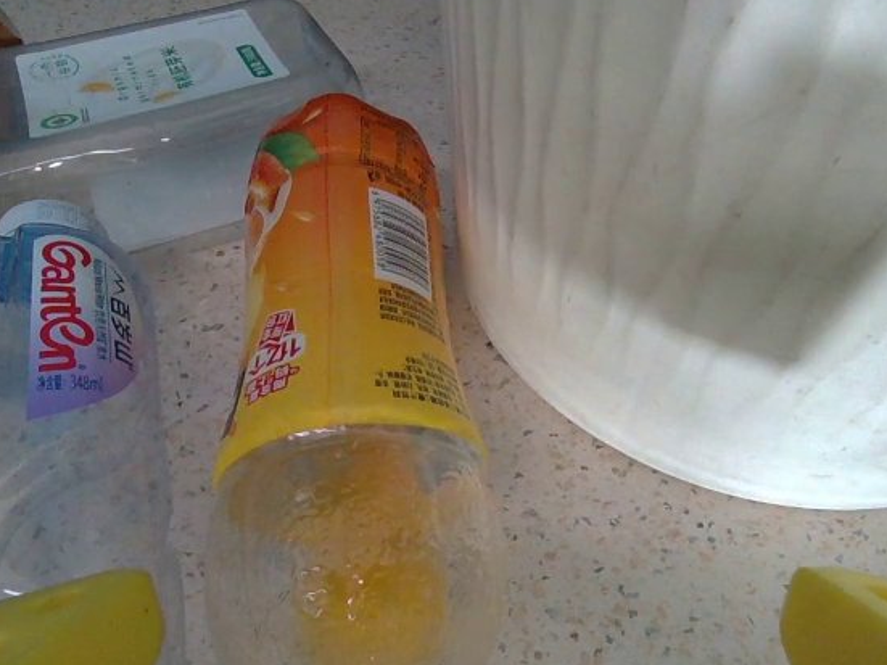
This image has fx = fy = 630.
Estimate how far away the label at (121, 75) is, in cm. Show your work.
Actual span ≈ 8.6 cm
Edges: (24, 97), (268, 44)
Span in the image = √((268 - 24)² + (97 - 44)²) = 250 px
Depth = focal length × actual span / span in the image = 630 × 8.6 / 250 = 21.7 cm
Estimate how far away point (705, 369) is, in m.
0.143
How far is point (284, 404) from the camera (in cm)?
13.1
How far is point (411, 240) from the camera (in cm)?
17.1
